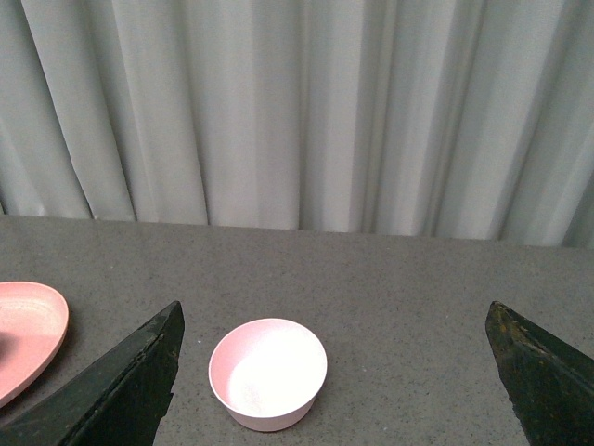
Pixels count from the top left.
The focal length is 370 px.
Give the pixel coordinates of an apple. not found
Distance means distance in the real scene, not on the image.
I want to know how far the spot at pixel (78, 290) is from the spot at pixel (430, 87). 61.3 centimeters
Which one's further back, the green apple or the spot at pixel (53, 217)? no green apple visible
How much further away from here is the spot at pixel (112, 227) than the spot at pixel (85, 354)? 25.0 centimeters
